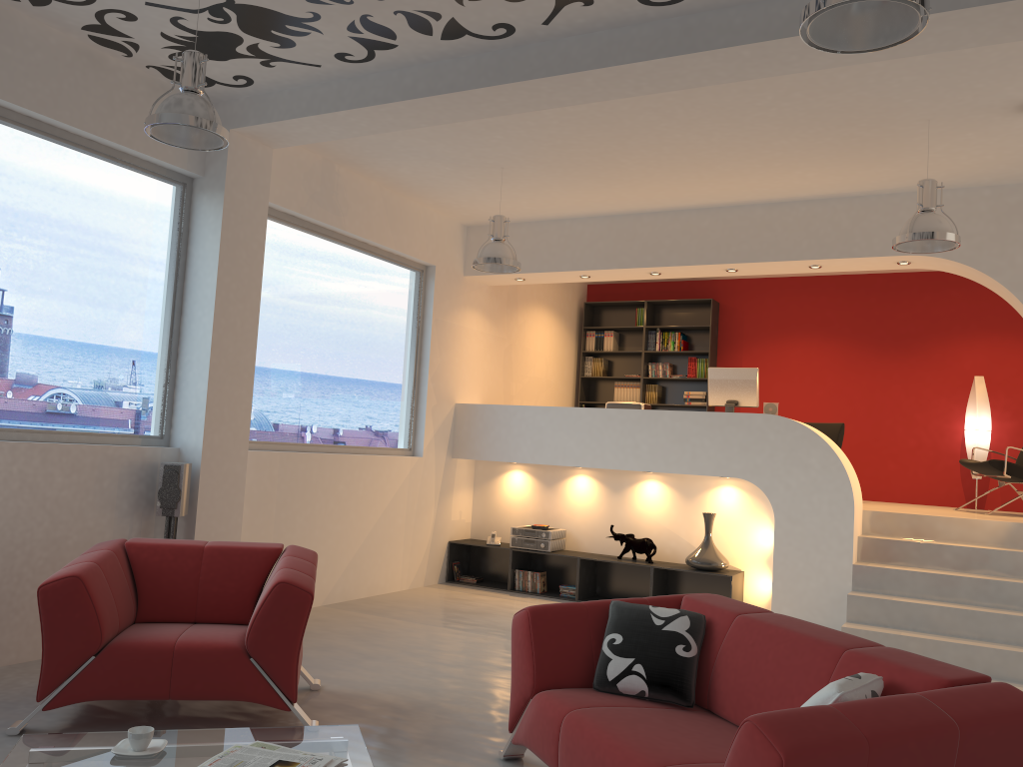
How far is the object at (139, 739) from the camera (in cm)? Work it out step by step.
Edges: (113, 747), (166, 745)
True size ≈ 16.9 cm
Apparent size = √((166 − 113)² + (747 − 745)²) = 53 px
Focal length ≈ 890 px
Distance from the camera = focal length × true size / apparent size = 890 × 16.9 / 53 = 283.8 cm
